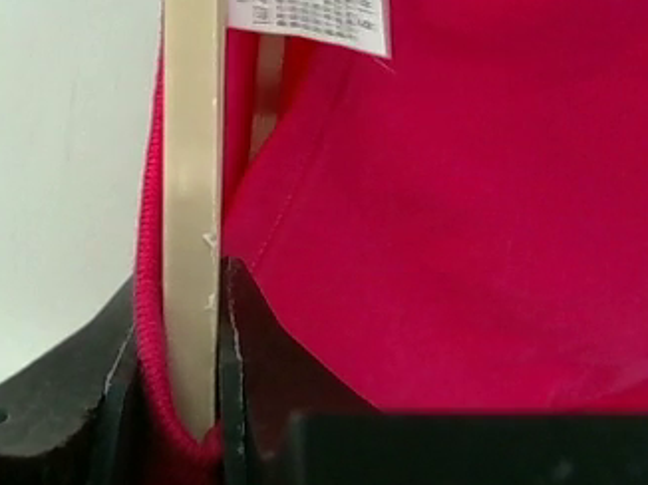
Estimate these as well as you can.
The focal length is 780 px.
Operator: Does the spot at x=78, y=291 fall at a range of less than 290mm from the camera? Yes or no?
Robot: No.
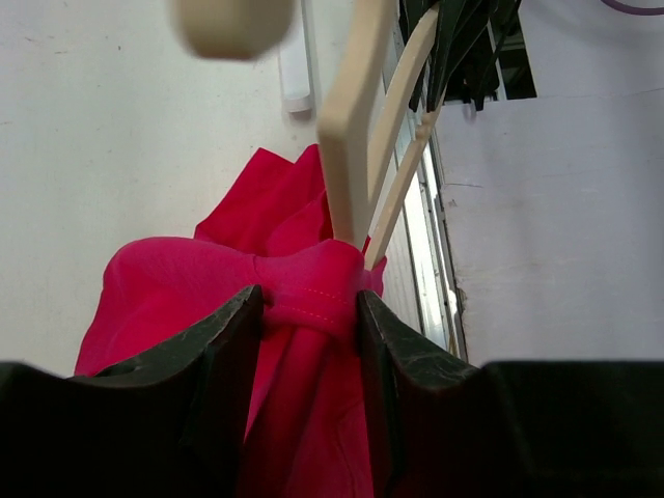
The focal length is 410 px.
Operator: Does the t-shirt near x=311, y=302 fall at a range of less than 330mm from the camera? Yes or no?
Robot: Yes.
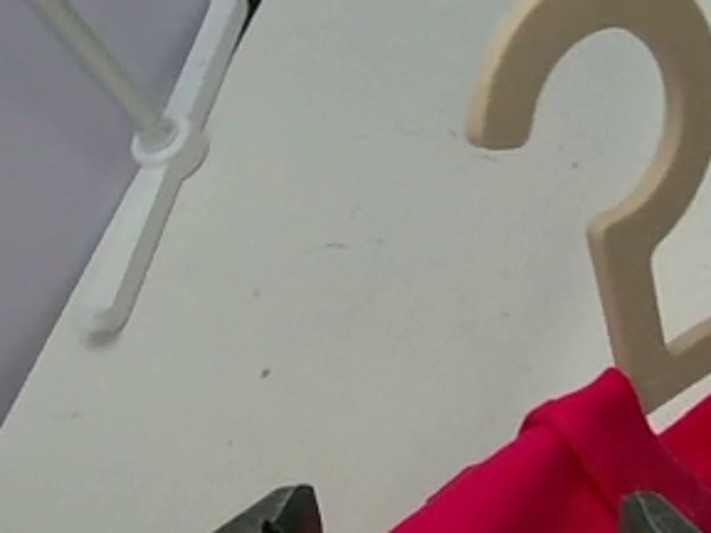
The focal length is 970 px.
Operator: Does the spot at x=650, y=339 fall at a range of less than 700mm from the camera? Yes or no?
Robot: Yes.
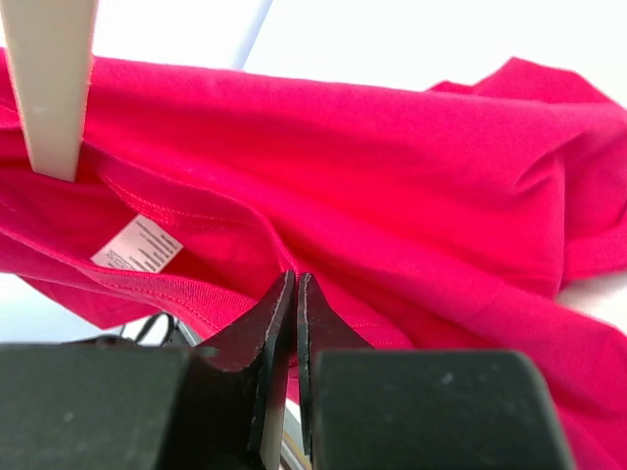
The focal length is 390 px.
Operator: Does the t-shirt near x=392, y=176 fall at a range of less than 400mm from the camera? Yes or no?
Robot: Yes.
